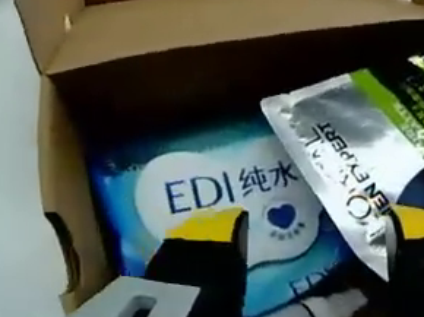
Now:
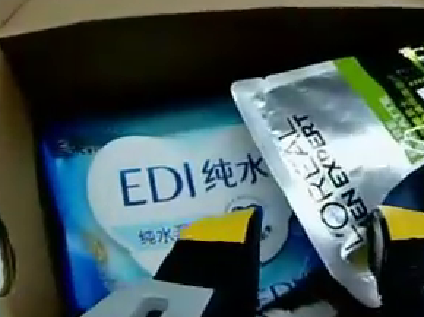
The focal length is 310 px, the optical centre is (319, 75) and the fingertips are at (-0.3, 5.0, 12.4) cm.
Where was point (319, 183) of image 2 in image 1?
[344, 180]
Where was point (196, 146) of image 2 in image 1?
[233, 157]
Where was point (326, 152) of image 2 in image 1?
[348, 153]
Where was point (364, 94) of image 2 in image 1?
[379, 101]
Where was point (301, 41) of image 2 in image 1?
[319, 57]
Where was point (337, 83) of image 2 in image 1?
[353, 94]
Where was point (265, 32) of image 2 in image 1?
[287, 53]
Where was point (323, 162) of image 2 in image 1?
[346, 162]
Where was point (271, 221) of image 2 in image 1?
[303, 218]
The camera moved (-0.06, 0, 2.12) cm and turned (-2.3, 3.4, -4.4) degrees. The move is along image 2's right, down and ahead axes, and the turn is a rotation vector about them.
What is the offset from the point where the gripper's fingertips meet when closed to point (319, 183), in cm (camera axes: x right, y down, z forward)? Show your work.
Match in image 1: (344, 180)
Lens distortion: small
With the camera's turn undone = (344, 180) rotated by (2.3, -3.4, 4.4) degrees = (318, 167)
Parallax in y = 167 - 183 = -16 px
Pixels from centre = 167 - 75 = 92 px
Depth = (focal length * move down - pixels from centre * move ahead) / parallax = (310 * 0 - 92 * 2.12) / (-16) = (0 - 195.04) / (-16) = -195.04 / (-16) = 12.2 cm
Right of the camera = (x - centre x) * depth / focal length = (319 - 319) * 12.2 / 310 = 0.0 cm
Down from the camera = (y - centre y) * depth / focal length = (183 - 75) * 12.2 / 310 = 4.3 cm
From the fingertips = (right, down, depth) - fingertips = (0.0, 4.3, 12.2) - (-0.3, 5.0, 12.4) = (0.3, -0.7, -0.2) cm
Would the fingertips close on that exact spot? yes
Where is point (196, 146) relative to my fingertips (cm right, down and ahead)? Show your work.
Match in image 1: (233, 157)
Lens distortion: too large to triangulate
Depth by eye: about 14.4 cm
Right of the camera: about -6.1 cm
Down from the camera: about 3.6 cm
From the fingertips = (right, down, depth) - fingertips = (-6.1, 3.6, 14.4) - (-0.3, 5.0, 12.4) = (-5.8, -1.4, 2.0) cm
Would the fingertips close on that exact spot? no
